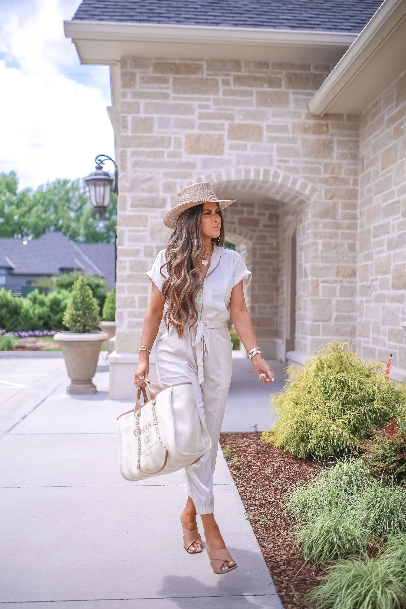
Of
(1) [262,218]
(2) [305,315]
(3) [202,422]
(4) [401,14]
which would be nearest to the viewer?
(3) [202,422]

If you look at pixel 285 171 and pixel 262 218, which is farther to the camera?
pixel 262 218

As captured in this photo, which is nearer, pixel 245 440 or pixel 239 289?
pixel 239 289

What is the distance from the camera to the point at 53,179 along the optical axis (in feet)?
157

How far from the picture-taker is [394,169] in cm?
564

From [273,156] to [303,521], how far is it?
4.95 metres

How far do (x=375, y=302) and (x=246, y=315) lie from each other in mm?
3855

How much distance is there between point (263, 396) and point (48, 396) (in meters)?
2.93

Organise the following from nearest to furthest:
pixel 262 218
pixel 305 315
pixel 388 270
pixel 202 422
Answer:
pixel 202 422, pixel 388 270, pixel 305 315, pixel 262 218

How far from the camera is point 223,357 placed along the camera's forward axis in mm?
2607

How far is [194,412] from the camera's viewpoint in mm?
2232

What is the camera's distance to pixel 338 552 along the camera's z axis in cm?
243

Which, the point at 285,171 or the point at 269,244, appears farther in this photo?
the point at 269,244

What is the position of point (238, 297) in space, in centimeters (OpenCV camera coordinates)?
(19, -4, 273)

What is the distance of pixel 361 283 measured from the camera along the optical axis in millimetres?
6543

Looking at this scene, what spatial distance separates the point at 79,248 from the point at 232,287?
36.8 m

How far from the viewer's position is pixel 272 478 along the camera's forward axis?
364cm

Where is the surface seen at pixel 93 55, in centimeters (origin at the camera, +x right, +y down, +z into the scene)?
(-141, -321, 655)

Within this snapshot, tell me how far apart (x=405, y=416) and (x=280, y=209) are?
25.6ft

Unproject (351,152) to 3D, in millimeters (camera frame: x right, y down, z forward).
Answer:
(1963, -2010, 6711)

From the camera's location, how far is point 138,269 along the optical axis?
6.61m

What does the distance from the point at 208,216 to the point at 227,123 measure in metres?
4.30

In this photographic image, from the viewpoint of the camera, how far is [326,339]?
6.71 metres
